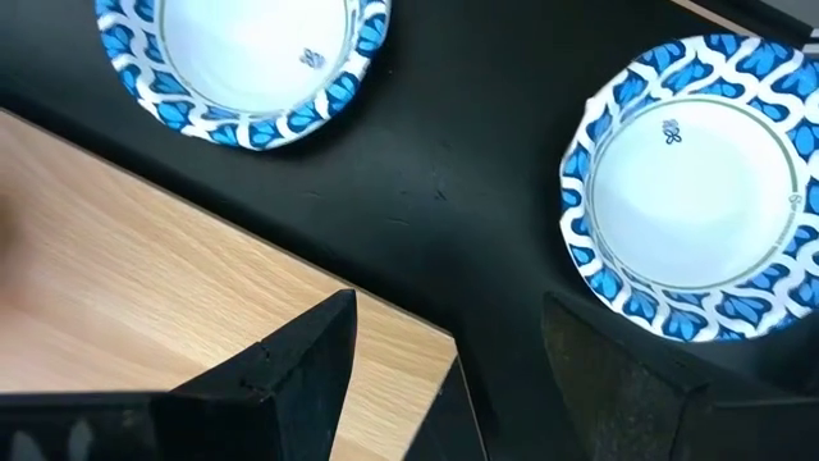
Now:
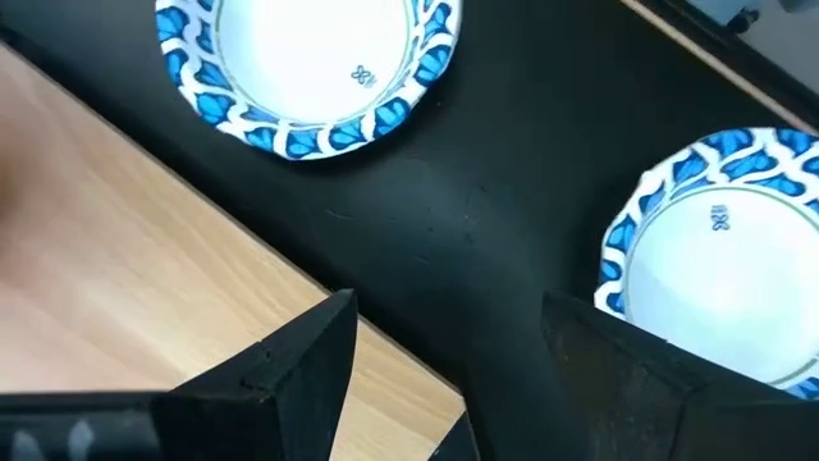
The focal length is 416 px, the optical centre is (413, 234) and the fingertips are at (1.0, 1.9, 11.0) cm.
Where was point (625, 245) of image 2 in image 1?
[580, 172]
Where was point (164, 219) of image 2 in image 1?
[151, 227]
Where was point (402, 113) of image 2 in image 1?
[351, 87]
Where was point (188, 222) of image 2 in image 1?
[174, 226]
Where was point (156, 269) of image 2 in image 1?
[152, 273]
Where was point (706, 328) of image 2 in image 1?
[673, 236]
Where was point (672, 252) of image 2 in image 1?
[631, 172]
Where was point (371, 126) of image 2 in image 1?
[325, 104]
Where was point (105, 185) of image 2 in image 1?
[90, 205]
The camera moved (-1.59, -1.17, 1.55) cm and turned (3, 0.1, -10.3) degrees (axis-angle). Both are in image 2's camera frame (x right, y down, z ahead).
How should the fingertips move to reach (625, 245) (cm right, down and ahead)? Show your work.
Match in image 1: (580, 172)
Lens distortion: small
Without the rotation = (580, 172) rotated by (-3, -0.1, 10.3) degrees = (585, 225)
Shift in x = 585 - 625 = -40 px
Pixels from centre = 585 - 413 = 172 px
Depth = (focal length * move right - pixels from centre * move ahead) / shift = (416 * (-1.59) - 172 * 1.55) / (-40) = (-661.44 - 266.6) / (-40) = -928.04 / (-40) = 23.2 cm
Right of the camera = (x - centre x) * depth / focal length = (625 - 413) * 23.2 / 416 = 11.8 cm
Down from the camera = (y - centre y) * depth / focal length = (245 - 234) * 23.2 / 416 = 0.6 cm
Offset = (right, down, depth) - fingertips = (11.8, 0.6, 23.2) - (1.0, 1.9, 11.0) = (10.8, -1.3, 12.2) cm
If I closed now, would that point be between the fingertips? no
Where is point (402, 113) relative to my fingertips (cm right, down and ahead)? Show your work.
Match in image 1: (351, 87)
Lens distortion: small
Without the rotation = (351, 87) rotated by (-3, -0.1, 10.3) degrees = (376, 102)
Shift in x = 376 - 402 = -26 px
Pixels from centre = 376 - 413 = -37 px
Depth = (focal length * move right - pixels from centre * move ahead) / shift = (416 * (-1.59) - (-37) * 1.55) / (-26) = (-661.44 - (-57.35)) / (-26) = -604.09 / (-26) = 23.2 cm
Right of the camera = (x - centre x) * depth / focal length = (402 - 413) * 23.2 / 416 = -0.6 cm
Down from the camera = (y - centre y) * depth / focal length = (113 - 234) * 23.2 / 416 = -6.7 cm
Offset = (right, down, depth) - fingertips = (-0.6, -6.7, 23.2) - (1.0, 1.9, 11.0) = (-1.6, -8.6, 12.2) cm
If I closed now, would that point be between the fingertips? no
